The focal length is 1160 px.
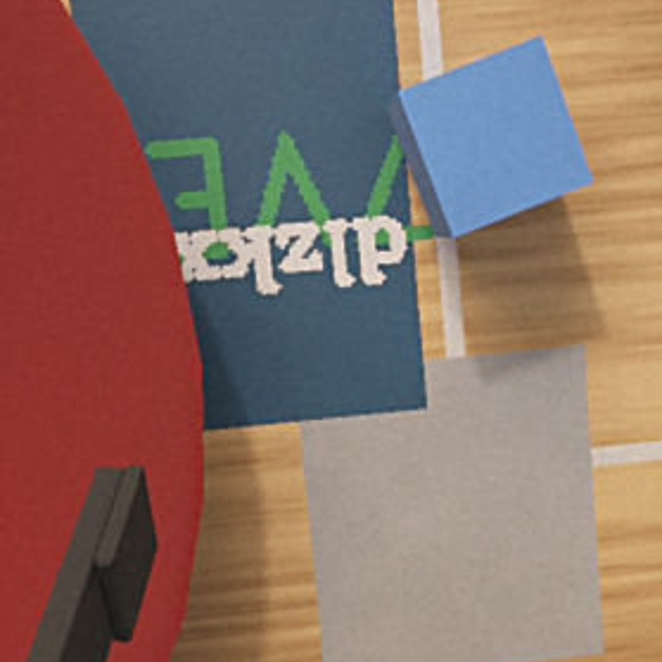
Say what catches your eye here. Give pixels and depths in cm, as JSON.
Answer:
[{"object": "block", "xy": [489, 138], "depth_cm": 16.1}]

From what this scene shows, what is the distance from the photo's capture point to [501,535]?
0.19 m

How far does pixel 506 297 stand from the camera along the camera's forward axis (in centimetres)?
18.5

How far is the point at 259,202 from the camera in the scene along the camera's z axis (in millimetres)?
183

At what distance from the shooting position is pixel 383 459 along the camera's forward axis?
7.34 inches

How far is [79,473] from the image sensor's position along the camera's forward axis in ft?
0.56

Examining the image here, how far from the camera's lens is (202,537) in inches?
7.36

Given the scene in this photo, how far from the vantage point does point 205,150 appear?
182 millimetres

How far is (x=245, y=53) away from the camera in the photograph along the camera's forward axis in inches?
7.11
